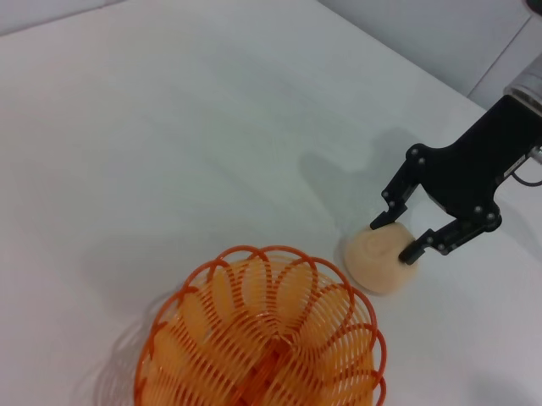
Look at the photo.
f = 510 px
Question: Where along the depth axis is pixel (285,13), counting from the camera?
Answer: 29.6 in.

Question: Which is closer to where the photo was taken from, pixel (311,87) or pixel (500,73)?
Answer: Pixel (311,87).

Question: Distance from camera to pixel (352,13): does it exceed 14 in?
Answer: Yes.

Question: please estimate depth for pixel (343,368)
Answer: 13.6 in.

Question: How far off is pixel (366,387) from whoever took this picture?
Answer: 13.5 in.

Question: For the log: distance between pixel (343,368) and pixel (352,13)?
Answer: 25.8 in.

